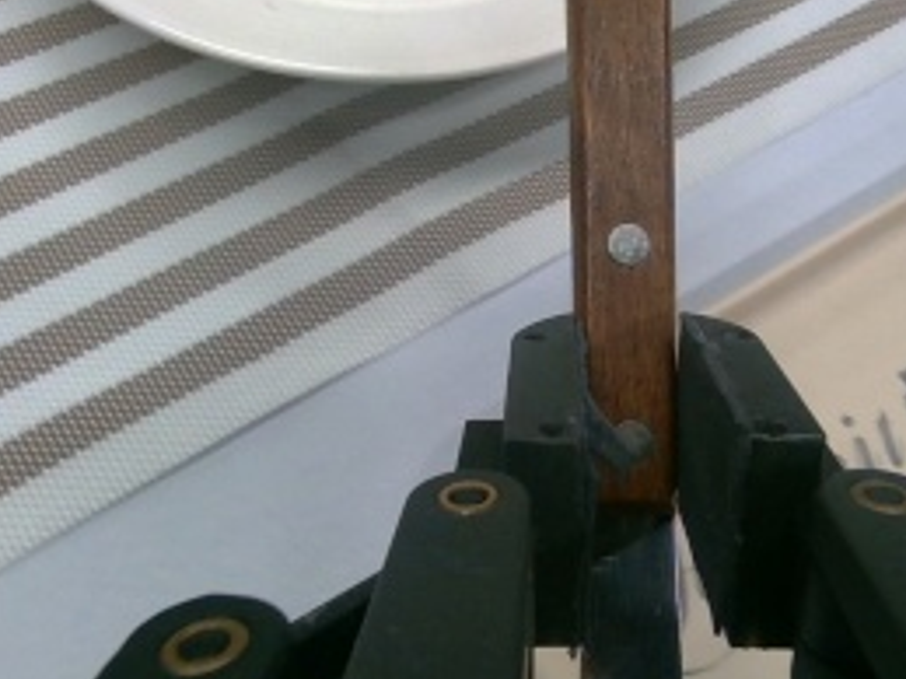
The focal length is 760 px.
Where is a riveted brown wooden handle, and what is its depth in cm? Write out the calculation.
Location: (617, 162)
Edge pixels: (571, 230), (673, 228)
Span in pixels = sqrt((673 - 571)**2 + (230 - 228)**2) = 102 px
True span ~ 1.3 cm
Distance = focal length * true span / span in pixels = 760 * 1.3 / 102 = 9.7 cm
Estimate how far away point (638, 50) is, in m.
0.10
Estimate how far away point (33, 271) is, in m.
0.19
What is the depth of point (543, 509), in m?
0.08
